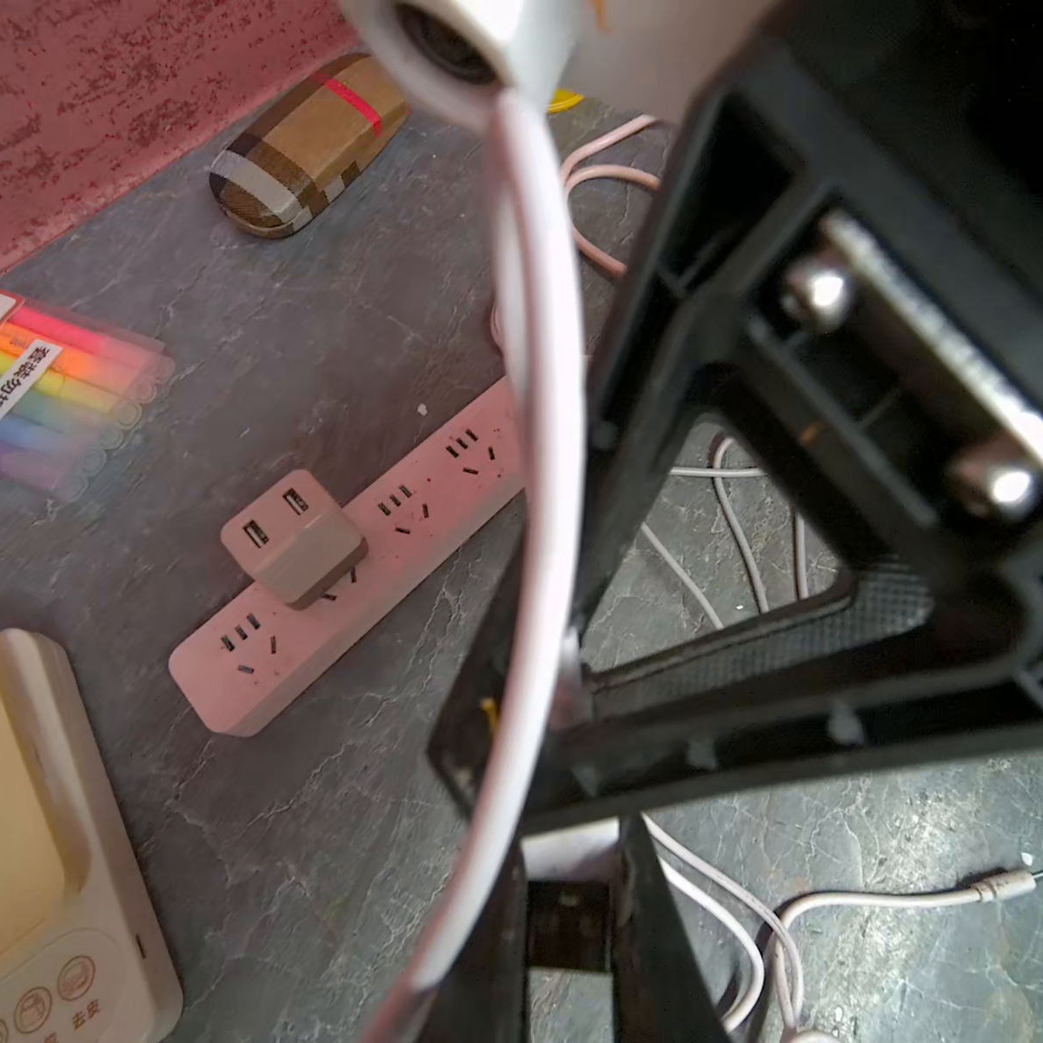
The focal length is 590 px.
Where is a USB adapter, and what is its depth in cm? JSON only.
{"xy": [295, 542], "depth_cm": 22.4}
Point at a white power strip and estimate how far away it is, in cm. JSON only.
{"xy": [243, 667], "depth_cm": 24.8}
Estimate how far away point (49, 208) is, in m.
0.402
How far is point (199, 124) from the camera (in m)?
0.446
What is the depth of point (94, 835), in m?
0.230
